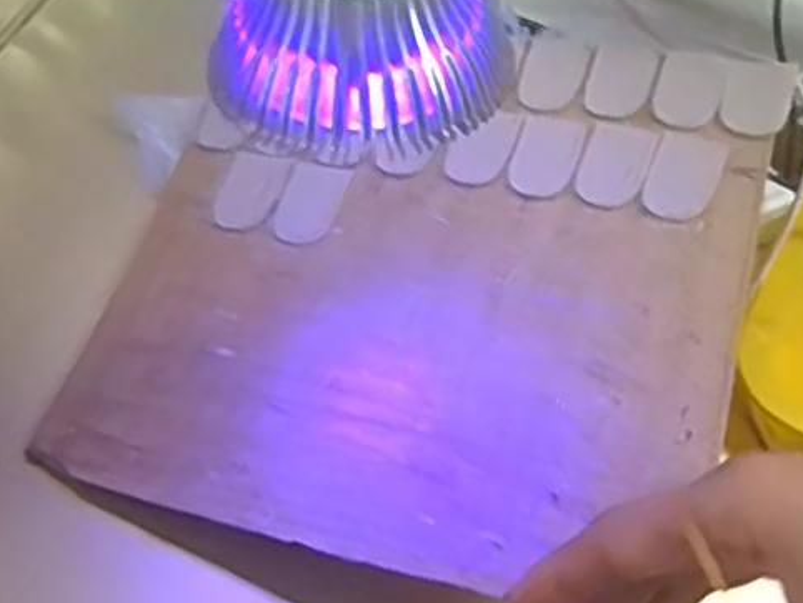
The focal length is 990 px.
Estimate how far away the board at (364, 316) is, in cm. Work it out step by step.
Edges: (36, 427), (726, 427)
Actual size: about 33.3 cm
Size in pixels = 726 - 36 = 690 px
Distance from the camera = focal length * actual size / size in pixels = 990 * 33.3 / 690 = 47.8 cm
